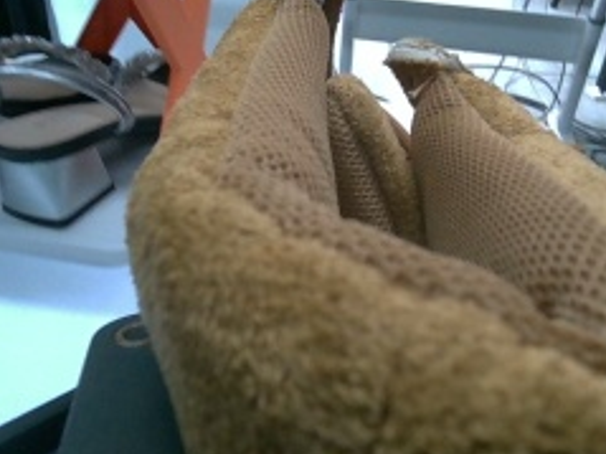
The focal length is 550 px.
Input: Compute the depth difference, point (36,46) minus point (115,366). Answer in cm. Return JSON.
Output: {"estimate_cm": 36.6}
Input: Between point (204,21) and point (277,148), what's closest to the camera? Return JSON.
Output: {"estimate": "point (277,148)"}
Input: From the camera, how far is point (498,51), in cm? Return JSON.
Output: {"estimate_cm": 168.8}
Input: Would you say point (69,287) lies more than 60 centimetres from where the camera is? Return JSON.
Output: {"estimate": false}
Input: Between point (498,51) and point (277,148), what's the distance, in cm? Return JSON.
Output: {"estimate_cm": 182.2}
